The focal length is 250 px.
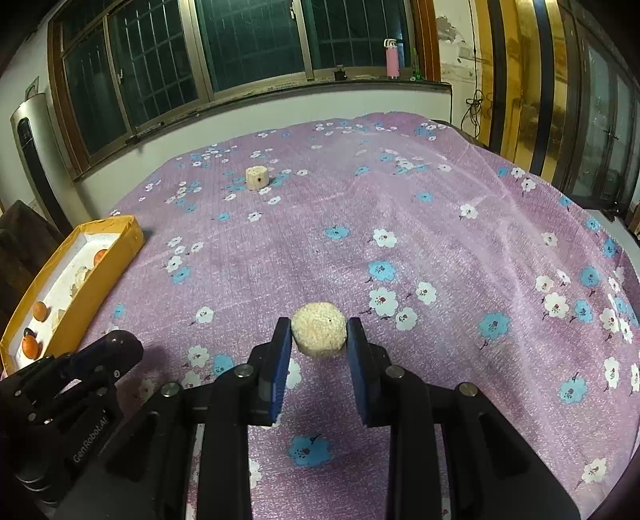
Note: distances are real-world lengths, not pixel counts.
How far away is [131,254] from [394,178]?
358 mm

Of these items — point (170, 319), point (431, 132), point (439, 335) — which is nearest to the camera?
point (439, 335)

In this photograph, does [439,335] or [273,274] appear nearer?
[439,335]

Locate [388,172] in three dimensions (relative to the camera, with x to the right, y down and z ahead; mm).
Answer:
(95, -122, 303)

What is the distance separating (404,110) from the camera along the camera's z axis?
1.053 m

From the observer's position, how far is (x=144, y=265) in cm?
25.0

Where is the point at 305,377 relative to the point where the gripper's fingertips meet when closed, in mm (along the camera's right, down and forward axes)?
(-8, 32, 9)

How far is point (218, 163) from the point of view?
0.486 meters

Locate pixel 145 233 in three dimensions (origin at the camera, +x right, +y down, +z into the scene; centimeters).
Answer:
(-26.5, -4.7, 31.0)

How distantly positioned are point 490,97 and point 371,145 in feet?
3.889

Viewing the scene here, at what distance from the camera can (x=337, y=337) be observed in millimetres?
109

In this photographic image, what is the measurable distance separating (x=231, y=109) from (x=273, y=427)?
4.532 feet

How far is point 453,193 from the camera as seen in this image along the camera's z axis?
25.1 cm

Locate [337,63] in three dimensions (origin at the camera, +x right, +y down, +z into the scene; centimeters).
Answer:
(11.2, -110.9, 102.6)

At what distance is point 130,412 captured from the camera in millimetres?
118

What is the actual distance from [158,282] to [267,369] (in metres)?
0.212

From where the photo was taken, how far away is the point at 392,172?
30.1 cm

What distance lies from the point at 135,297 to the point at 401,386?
0.265 metres

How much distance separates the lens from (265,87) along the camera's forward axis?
1.069 meters

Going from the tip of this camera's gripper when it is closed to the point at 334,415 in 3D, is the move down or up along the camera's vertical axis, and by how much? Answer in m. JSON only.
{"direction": "down", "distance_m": 0.047}

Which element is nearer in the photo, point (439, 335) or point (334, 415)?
point (334, 415)

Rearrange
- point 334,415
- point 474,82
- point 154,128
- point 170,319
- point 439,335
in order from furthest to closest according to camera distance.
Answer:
point 154,128 → point 474,82 → point 170,319 → point 439,335 → point 334,415

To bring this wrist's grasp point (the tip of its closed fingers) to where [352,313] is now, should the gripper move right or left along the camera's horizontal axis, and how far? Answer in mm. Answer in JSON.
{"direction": "right", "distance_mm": 23}

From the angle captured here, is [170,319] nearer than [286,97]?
Yes

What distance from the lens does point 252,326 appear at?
0.171 meters

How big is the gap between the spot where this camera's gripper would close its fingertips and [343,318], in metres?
0.019

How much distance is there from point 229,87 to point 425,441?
5.127 ft
